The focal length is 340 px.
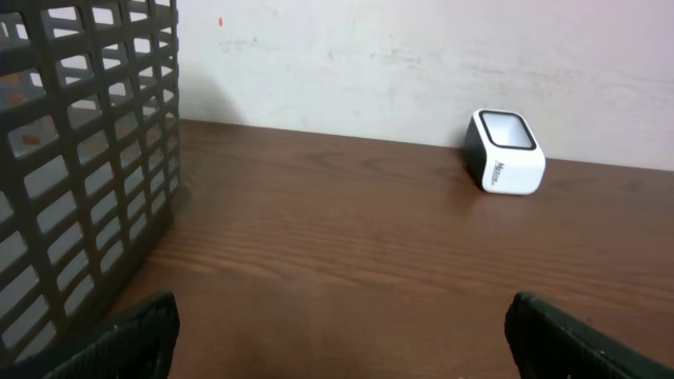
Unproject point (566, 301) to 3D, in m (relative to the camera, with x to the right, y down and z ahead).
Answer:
(0.226, 0.111, 0.337)

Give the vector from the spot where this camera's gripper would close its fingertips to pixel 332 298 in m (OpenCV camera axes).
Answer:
(-0.005, 0.066, 0.221)

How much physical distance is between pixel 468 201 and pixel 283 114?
347 mm

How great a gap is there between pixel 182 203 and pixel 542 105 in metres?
0.595

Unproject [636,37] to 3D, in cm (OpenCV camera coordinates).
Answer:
(46.4, -23.9, 52.9)

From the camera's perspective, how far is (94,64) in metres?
0.196

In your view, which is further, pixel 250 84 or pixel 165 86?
pixel 250 84

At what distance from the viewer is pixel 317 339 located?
0.279 metres

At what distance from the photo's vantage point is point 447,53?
55.2cm

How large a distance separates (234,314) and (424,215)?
262 millimetres

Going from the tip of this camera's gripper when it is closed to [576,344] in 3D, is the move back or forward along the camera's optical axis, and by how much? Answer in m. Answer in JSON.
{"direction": "back", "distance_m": 0.028}

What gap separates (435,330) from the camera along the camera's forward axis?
29.8 centimetres

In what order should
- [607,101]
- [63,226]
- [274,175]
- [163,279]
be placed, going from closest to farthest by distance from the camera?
[63,226] → [163,279] → [274,175] → [607,101]

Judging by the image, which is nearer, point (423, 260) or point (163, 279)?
point (163, 279)

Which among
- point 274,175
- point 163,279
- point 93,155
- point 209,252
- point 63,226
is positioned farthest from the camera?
point 274,175

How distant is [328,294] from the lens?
1.049 feet

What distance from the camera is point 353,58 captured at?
56.1 centimetres

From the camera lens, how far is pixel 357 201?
0.455 metres

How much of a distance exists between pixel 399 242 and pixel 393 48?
0.329m

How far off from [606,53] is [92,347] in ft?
2.358

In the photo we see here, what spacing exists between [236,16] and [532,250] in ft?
1.761

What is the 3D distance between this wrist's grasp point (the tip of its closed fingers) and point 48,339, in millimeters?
197

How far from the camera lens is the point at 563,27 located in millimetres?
526

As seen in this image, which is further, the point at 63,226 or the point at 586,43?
the point at 586,43

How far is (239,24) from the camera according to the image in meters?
0.541

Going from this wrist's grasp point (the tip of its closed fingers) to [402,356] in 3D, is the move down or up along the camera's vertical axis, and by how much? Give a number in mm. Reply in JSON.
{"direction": "down", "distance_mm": 100}

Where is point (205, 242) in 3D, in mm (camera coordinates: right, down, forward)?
(-141, 55, 361)
